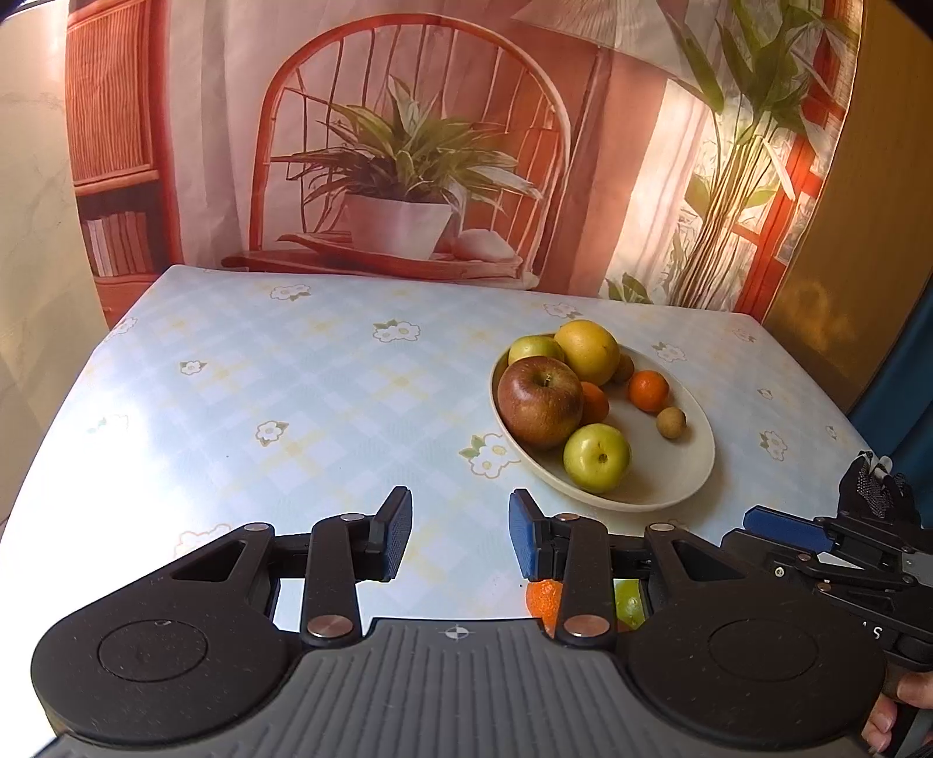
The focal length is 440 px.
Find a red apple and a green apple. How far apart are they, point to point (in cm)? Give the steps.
Red apple: pixel (539, 393), depth ~ 26.5 cm
Green apple: pixel (597, 453), depth ~ 25.2 cm
Offset across the image ~ 5.0 cm
Depth offset = 26.5 - 25.2 = 1.3 cm
Distance = sqrt(offset across the image**2 + depth offset**2) = sqrt(5.0**2 + 1.3**2) = 5.2 cm
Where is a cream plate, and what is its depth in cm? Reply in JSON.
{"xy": [665, 472], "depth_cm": 29.4}
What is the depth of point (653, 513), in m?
0.269
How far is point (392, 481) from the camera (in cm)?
26.4
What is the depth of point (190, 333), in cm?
34.0
